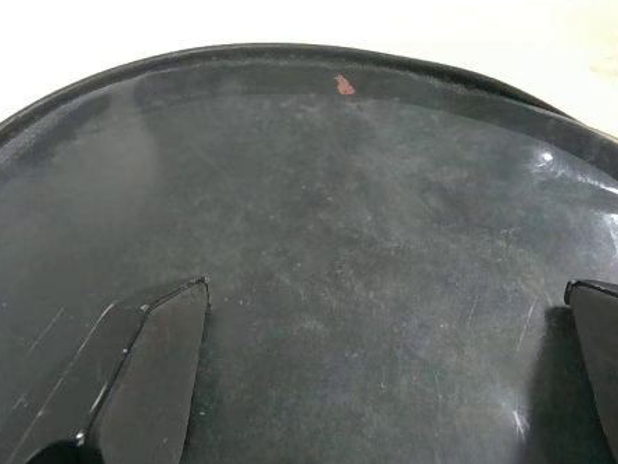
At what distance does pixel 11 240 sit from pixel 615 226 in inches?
5.18

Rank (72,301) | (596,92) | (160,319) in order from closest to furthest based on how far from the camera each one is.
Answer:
(160,319) → (72,301) → (596,92)

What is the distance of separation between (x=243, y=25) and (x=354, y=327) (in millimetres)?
123

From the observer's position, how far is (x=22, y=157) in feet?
0.436

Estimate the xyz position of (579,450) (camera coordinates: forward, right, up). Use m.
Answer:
(0.088, 0.046, -0.038)

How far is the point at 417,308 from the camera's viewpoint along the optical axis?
0.107 meters

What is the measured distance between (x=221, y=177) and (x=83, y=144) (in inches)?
1.40

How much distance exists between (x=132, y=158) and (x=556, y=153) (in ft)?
0.338

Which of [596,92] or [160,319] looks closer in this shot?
[160,319]

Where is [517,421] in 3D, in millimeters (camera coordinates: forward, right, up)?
(92, 37, -34)

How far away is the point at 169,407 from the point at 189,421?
0.016m

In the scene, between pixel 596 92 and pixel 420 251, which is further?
pixel 596 92

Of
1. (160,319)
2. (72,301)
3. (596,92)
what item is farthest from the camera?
(596,92)

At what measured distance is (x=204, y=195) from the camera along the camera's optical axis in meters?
0.127

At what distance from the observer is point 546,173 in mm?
127

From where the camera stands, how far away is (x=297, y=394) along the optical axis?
9.7 cm

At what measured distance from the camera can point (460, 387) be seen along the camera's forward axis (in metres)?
0.096

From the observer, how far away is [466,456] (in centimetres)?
8.9

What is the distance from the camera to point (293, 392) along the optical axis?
0.319ft

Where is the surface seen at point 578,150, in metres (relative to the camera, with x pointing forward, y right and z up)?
(0.128, 0.065, 0.020)

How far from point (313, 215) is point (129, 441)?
6.8 cm

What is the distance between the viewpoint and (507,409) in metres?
0.093

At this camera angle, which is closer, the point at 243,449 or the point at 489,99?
the point at 243,449
